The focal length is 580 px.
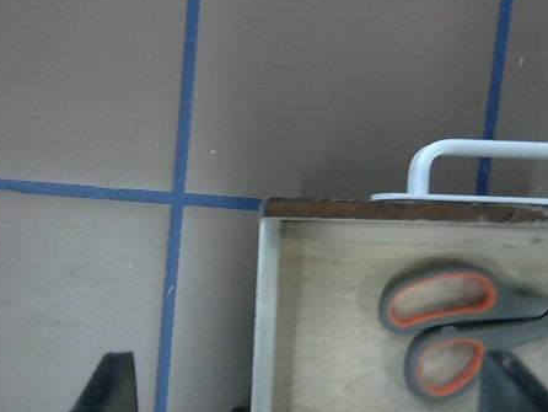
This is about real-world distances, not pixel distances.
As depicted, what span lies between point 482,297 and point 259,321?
143 millimetres

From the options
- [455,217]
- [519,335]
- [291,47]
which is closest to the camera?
[455,217]

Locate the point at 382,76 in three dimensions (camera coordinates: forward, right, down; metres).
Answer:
(0.449, 0.084, -0.100)

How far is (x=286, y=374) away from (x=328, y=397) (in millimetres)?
29

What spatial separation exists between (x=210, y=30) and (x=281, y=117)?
8.6cm

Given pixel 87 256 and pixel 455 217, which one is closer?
pixel 455 217

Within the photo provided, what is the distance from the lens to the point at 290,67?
0.446 metres

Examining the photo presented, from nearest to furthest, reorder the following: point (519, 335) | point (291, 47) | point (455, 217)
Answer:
point (455, 217)
point (519, 335)
point (291, 47)

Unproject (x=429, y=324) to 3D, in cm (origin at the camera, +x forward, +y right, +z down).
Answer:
(33.4, 9.0, 6.9)

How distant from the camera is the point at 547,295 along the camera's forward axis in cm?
34.8

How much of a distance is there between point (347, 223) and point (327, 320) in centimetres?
5.9

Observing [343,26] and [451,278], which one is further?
[343,26]

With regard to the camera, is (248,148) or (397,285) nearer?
(397,285)

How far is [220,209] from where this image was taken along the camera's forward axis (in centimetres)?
45.1

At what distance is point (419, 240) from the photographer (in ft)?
1.129

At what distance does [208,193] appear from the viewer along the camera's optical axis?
450 millimetres

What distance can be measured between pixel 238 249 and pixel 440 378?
7.19 inches

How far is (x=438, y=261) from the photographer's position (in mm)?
345

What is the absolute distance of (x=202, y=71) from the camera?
44.3cm

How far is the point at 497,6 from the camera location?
449 mm

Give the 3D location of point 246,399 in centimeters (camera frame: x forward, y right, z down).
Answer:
(46.3, -2.2, 15.7)

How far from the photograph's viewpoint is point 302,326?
0.339m

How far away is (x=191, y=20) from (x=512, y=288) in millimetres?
297
